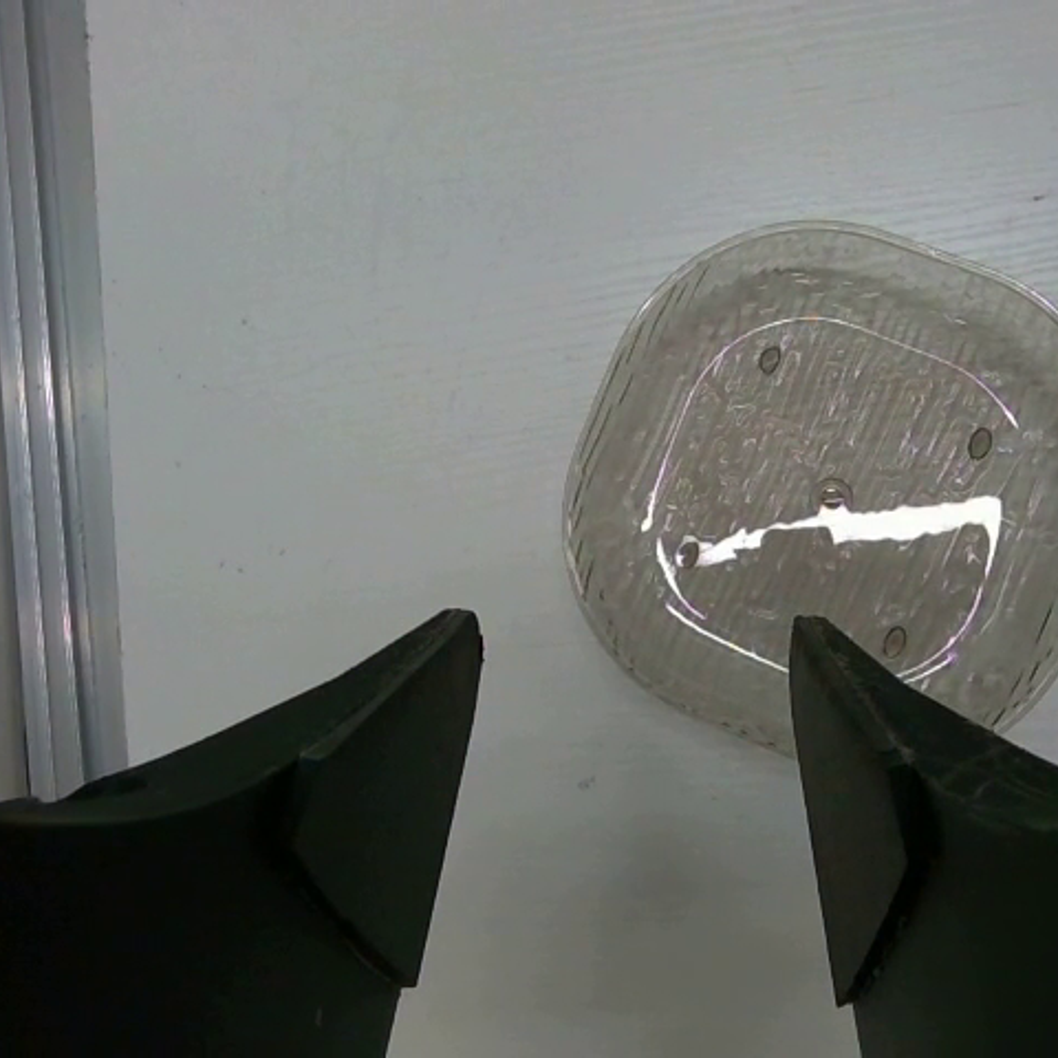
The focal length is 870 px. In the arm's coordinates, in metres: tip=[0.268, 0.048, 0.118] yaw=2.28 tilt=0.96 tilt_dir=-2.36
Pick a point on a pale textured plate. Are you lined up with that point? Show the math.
Pale textured plate: at (849, 428)
Spot straight below the gripper: (684, 621)
Gap right in the picture ≈ 0.048 m
Gap up in the picture ≈ 0.056 m
Picture right, in the arm's axes = (cos(yaw), sin(yaw)) = (cos(2.28), sin(2.28)) = (-0.651, 0.759)
Picture up, in the arm's axes = (-sin(yaw), cos(yaw)) = (-0.759, -0.651)
Move = gap right · picture right + gap up · picture up = 0.048 · (-0.651, 0.759) + 0.056 · (-0.759, -0.651) = (-0.074, 0.000) m
Goal = tip + move = (0.268, 0.048) + (-0.074, 0.000) = (0.194, 0.048) m
Length of the move = √((-0.074)² + 0.000²) = 0.074 m
Lined up (within 0.02 m)? 0.074 ≥ 0.02, so no
